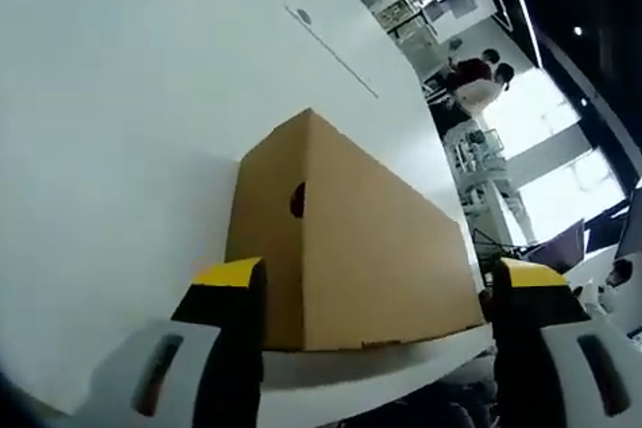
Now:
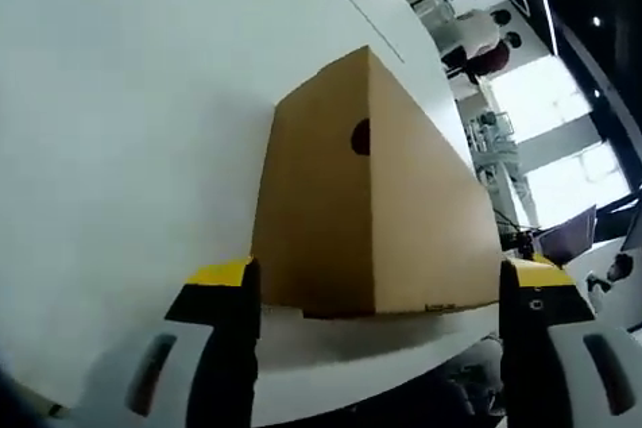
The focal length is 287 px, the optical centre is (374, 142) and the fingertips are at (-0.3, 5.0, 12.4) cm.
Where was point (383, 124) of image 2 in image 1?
[321, 186]
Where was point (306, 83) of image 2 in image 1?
[261, 143]
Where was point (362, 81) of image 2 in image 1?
[301, 146]
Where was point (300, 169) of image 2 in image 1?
[253, 225]
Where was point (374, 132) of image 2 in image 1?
[309, 196]
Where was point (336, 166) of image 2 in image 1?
[277, 226]
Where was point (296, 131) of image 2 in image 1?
[251, 192]
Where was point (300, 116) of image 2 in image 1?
[255, 175]
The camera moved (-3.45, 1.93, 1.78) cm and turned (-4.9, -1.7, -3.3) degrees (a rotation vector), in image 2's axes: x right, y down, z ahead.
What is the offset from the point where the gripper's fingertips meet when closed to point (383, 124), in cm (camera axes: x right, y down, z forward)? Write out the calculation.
In image 1: (321, 186)
Lens distortion: small
Without the rotation = (321, 186) rotated by (4.9, 1.7, 3.3) degrees = (328, 158)
Parallax in x = 328 - 383 = -55 px
Pixels from centre = 328 - 374 = -46 px
Depth = (focal length × move right - pixels from centre × move ahead) / parallax = (287 × (-3.45) - (-46) × 1.78) / (-55) = (-990.15 - (-81.88)) / (-55) = -908.27 / (-55) = 16.5 cm
Right of the camera = (x - centre x) × depth / focal length = (383 - 374) × 16.5 / 287 = 0.5 cm
Down from the camera = (y - centre y) × depth / focal length = (124 - 142) × 16.5 / 287 = -1.0 cm
From the fingertips = (right, down, depth) - fingertips = (0.5, -1.0, 16.5) - (-0.3, 5.0, 12.4) = (0.8, -6.0, 4.1) cm
Is that point where the fingertips would close? no
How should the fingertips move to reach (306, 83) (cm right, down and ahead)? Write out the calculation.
In image 1: (261, 143)
Lens distortion: too large to triangulate
Depth ≈ 20.9 cm
Right of the camera ≈ -5.1 cm
Down from the camera ≈ -4.5 cm
From the fingertips = (right, down, depth) - fingertips = (-5.1, -4.5, 20.9) - (-0.3, 5.0, 12.4) = (-4.8, -9.5, 8.5) cm
Is that point where the fingertips would close? no
